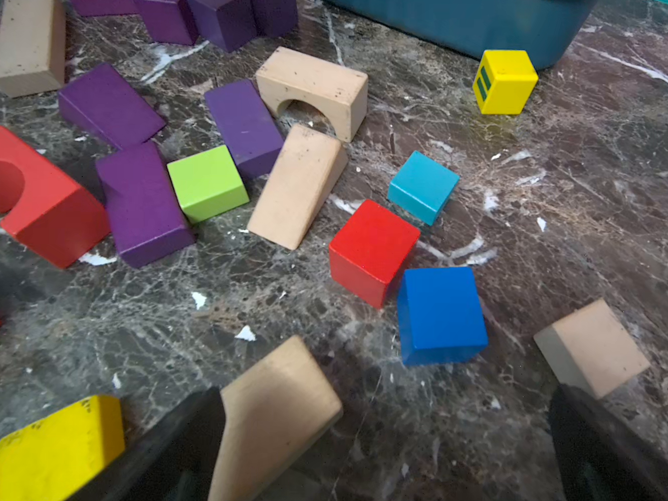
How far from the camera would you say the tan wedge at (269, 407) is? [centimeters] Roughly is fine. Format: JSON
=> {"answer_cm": 11}
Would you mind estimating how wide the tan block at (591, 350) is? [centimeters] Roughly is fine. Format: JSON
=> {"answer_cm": 3}
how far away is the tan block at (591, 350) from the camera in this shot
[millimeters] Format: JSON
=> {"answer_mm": 139}
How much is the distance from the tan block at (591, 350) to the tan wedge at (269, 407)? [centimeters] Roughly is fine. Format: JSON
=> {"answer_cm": 13}
